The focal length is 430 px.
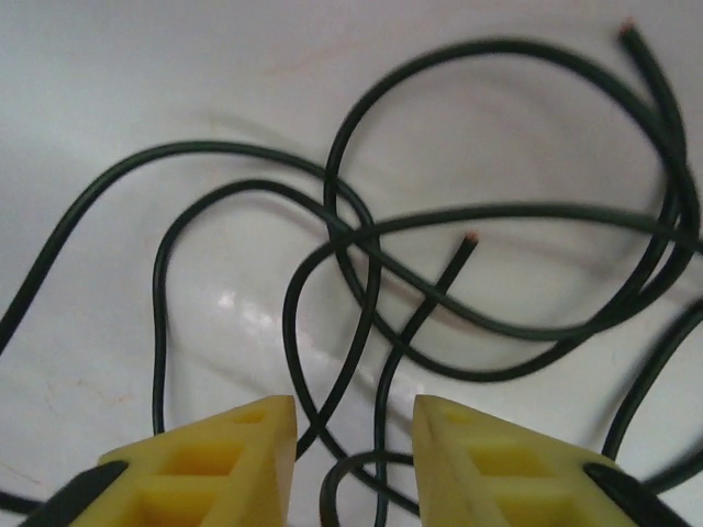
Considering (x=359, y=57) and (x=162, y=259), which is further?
(x=162, y=259)

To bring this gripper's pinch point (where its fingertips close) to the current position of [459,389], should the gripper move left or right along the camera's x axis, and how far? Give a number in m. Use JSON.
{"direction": "right", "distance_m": 0.028}

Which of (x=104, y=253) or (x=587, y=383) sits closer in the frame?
(x=587, y=383)

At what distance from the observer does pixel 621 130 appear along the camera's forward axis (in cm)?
9.3

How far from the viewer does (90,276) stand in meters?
0.131

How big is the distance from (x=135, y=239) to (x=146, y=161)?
0.023 m

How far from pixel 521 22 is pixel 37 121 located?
0.132m

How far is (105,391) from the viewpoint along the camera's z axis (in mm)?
140

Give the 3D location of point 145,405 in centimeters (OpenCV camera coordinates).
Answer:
(-6.5, 4.6, 13.8)

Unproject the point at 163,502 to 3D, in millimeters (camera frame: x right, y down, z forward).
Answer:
(-26, 34, 60)

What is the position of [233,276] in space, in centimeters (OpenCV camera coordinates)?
(-3.2, 0.4, 12.1)

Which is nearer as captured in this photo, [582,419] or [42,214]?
[582,419]

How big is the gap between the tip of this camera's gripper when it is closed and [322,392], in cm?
3.0

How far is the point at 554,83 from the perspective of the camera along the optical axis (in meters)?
0.093

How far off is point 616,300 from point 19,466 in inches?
7.97

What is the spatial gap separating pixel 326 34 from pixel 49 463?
0.170m

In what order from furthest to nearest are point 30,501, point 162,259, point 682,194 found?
point 30,501, point 162,259, point 682,194

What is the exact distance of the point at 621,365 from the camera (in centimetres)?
10.3

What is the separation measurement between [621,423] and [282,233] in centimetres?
9.6

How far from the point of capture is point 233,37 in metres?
0.106

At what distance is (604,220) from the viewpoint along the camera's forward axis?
3.69 inches

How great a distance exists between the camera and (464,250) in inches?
4.07

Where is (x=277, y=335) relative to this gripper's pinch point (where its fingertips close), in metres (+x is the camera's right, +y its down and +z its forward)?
(-0.022, -0.013, 0.028)

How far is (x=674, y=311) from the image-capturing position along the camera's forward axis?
0.321 ft

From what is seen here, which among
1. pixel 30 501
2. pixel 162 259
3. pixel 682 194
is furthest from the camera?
pixel 30 501

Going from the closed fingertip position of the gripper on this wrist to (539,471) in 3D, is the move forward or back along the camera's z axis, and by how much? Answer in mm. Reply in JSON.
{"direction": "back", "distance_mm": 29}

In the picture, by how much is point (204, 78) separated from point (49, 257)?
0.074m
